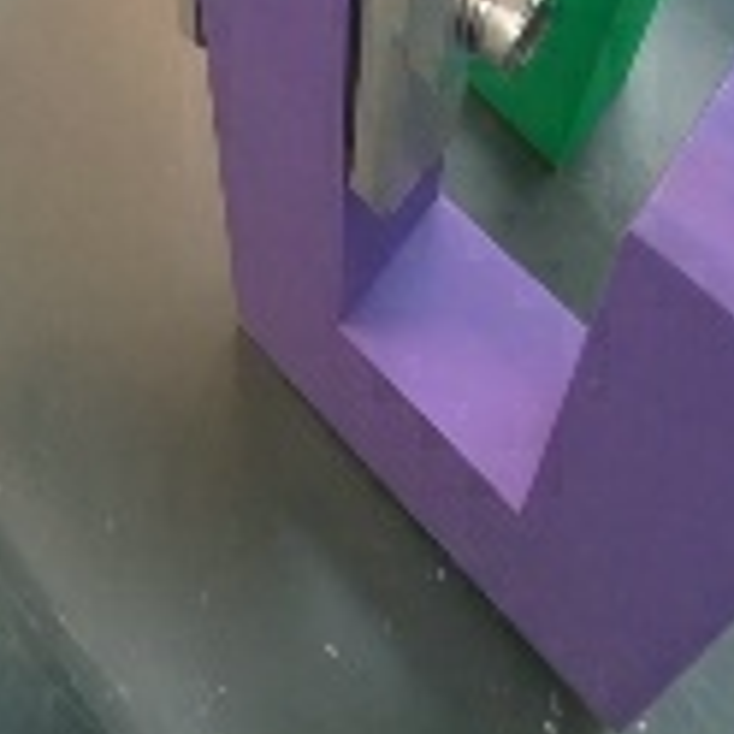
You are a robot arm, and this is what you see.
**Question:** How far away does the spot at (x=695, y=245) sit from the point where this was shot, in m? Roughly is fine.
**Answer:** 0.10m

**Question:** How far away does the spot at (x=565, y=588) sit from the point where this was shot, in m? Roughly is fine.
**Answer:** 0.17m

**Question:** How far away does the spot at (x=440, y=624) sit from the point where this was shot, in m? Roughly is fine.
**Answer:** 0.19m

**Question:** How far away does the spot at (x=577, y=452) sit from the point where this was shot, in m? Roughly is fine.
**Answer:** 0.14m

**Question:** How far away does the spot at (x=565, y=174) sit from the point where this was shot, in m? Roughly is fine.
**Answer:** 0.23m

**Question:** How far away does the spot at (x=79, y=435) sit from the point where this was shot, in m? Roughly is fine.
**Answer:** 0.20m

